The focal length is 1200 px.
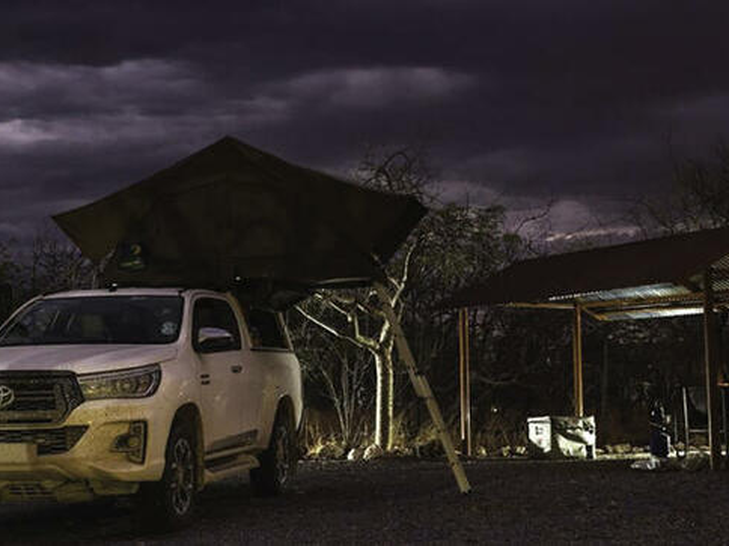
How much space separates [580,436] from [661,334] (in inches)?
360

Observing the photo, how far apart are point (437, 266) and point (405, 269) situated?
0.96 m

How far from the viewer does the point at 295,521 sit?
1013cm

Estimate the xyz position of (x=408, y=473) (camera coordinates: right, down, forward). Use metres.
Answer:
(0.58, 2.63, 15.81)

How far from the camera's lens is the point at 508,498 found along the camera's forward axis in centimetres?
1167

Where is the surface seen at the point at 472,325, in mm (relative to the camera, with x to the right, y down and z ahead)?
(2458, 1203, 27509)

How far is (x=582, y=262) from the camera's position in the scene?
1906 cm

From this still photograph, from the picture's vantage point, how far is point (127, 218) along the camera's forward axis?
518 inches

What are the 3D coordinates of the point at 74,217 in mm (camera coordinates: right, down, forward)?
(-3236, -622, 13433)

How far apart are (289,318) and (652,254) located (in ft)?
34.8

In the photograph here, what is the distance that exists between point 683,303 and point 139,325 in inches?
481

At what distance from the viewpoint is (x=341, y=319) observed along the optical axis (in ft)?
80.3

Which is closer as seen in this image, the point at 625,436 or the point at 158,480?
the point at 158,480

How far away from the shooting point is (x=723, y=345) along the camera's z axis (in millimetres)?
18271

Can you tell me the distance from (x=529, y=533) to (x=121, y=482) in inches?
123

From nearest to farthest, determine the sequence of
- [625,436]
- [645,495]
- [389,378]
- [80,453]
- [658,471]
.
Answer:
[80,453] < [645,495] < [658,471] < [389,378] < [625,436]

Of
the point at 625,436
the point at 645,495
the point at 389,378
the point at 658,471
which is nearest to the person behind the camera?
the point at 645,495

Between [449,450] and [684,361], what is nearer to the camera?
[449,450]

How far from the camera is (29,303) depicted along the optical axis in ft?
35.5

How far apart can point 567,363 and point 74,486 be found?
19812 millimetres

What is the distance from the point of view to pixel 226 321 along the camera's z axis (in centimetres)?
1160

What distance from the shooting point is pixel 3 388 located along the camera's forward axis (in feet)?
29.3
